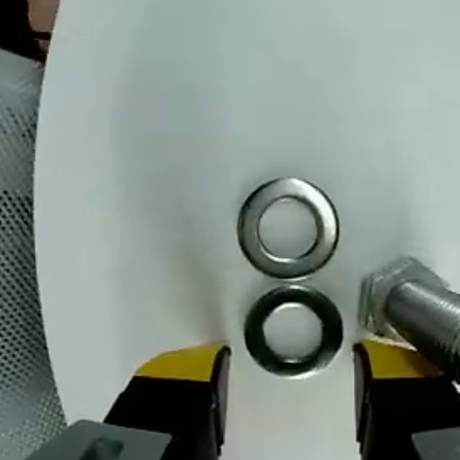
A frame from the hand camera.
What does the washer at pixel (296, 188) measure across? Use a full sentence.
The washer at pixel (296, 188) is approximately 3.7 centimetres in width.
